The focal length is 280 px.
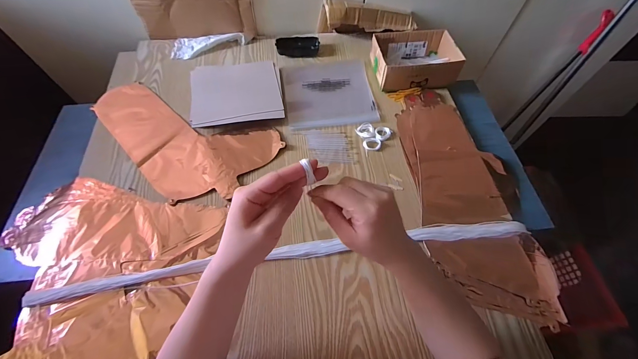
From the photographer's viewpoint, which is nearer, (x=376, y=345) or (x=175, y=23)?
(x=376, y=345)

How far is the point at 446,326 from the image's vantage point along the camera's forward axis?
32.1 centimetres

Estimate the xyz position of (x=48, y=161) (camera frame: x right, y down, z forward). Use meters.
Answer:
(-0.552, -0.036, 0.568)

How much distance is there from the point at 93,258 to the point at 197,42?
0.568 metres

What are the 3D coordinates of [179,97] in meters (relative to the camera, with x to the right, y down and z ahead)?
(-0.326, -0.193, 0.650)

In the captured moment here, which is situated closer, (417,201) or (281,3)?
(417,201)

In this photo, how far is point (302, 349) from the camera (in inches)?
16.01

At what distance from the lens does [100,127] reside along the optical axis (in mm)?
601

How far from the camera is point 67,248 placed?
0.473m

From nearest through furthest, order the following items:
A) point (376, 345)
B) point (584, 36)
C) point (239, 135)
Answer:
point (376, 345), point (239, 135), point (584, 36)

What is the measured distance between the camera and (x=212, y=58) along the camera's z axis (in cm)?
72.5

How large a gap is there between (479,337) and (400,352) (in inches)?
4.86

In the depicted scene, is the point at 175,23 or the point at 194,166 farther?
the point at 175,23

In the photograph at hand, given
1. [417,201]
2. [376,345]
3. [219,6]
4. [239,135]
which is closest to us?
[376,345]

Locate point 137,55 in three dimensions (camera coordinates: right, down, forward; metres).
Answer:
(-0.463, -0.316, 0.709)

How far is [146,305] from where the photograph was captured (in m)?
0.437

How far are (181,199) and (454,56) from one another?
2.197ft

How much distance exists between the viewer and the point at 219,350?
33.4 cm

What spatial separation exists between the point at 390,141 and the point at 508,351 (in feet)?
1.323

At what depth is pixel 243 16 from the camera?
718 mm

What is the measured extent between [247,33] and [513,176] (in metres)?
0.729

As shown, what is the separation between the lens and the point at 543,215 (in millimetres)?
539

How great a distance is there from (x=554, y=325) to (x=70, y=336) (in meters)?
0.729
